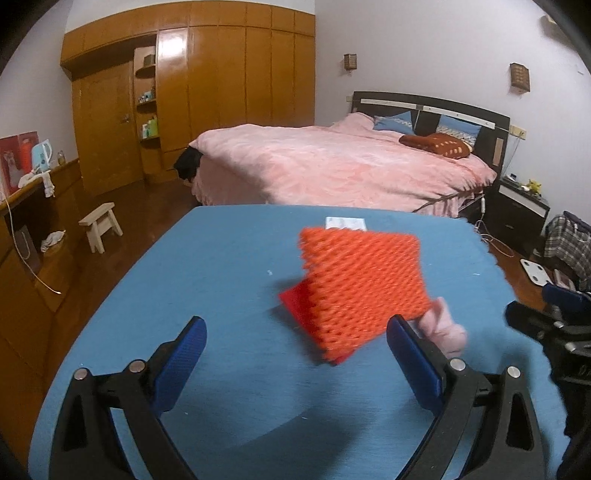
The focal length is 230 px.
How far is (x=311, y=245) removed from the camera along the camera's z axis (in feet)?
0.572

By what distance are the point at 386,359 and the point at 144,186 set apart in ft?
10.365

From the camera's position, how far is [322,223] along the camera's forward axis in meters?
0.382

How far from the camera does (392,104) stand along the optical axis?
2063 millimetres

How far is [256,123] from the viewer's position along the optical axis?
2.832 metres

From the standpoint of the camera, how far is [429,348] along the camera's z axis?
2.90 inches

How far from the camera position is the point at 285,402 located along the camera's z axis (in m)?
0.140

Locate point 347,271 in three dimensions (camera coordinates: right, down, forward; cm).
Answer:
(4.1, 2.5, 17.5)

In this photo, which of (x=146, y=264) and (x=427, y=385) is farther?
(x=146, y=264)

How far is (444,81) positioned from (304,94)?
2073 mm

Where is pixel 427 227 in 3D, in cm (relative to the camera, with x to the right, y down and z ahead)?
(24.6, -2.6, 37.9)

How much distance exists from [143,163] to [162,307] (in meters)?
3.050

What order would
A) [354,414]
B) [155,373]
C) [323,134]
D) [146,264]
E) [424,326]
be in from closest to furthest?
[155,373] < [354,414] < [424,326] < [146,264] < [323,134]

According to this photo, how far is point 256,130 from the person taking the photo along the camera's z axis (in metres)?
1.525

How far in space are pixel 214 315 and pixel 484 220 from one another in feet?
6.535

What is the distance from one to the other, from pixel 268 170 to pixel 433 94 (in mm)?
2219

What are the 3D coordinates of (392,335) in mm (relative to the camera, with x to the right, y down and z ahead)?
(48, 46, 99)

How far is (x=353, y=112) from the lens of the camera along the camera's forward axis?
8.348 feet

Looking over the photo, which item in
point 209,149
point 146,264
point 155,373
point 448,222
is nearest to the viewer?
point 155,373

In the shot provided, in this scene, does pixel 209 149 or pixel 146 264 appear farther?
pixel 209 149

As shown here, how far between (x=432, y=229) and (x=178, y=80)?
2.967 meters

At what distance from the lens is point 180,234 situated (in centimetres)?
35.5
